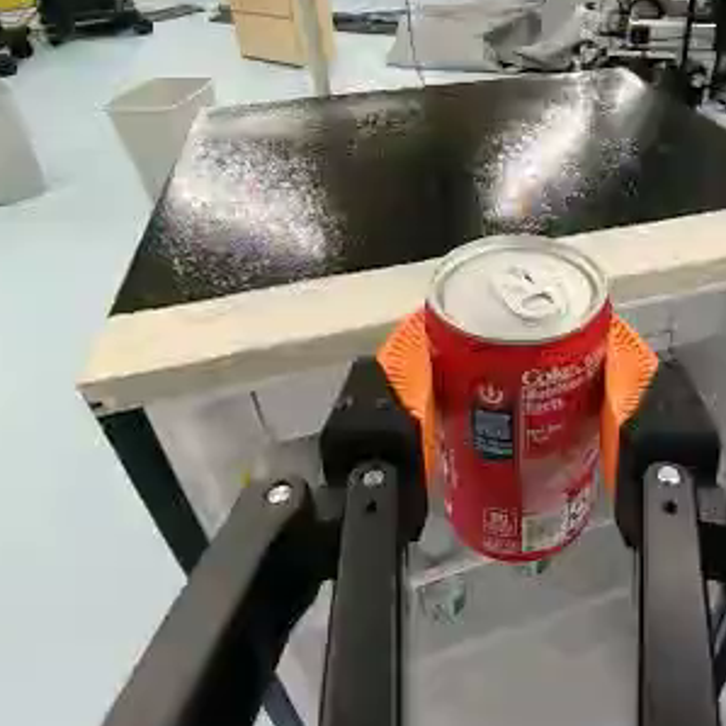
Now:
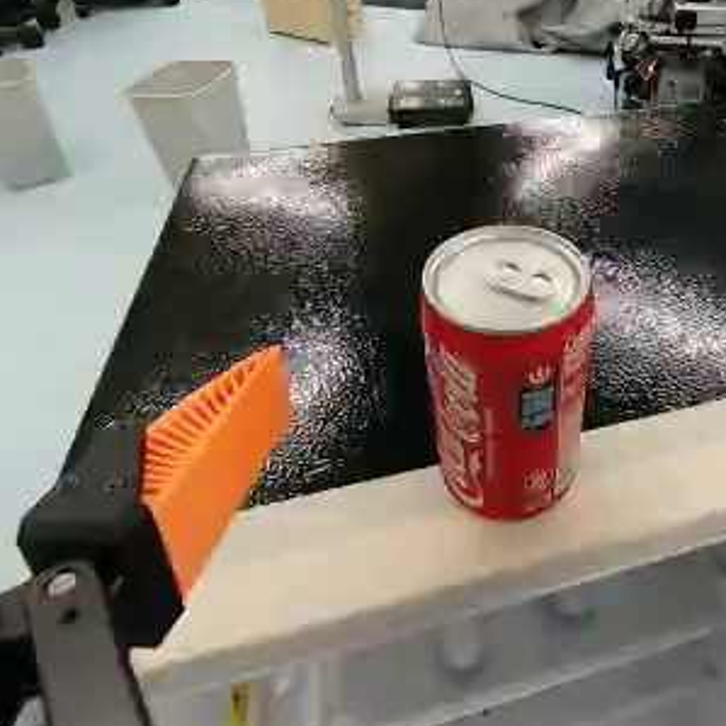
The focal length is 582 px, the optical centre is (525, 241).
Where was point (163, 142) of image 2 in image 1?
[143, 154]
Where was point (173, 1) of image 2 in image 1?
[146, 30]
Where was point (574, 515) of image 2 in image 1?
hidden
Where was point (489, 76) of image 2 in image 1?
hidden
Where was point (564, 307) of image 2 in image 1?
moved
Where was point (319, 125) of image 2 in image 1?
hidden
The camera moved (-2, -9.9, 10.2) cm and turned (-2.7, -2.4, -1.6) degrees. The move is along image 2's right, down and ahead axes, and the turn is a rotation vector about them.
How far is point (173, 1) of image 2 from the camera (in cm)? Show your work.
Same point in image 1: (146, 30)
Lens distortion: small
Without the rotation = (146, 30) rotated by (2.7, 2.4, 1.6) degrees = (180, -6)
Parallax in x = 180 - 173 = 7 px, too small to triangulate
Estimated depth ≈ 419.1 cm
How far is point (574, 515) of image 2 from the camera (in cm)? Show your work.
Same point in image 1: hidden, so can't triangulate
Estimated depth ≈ 23.0 cm
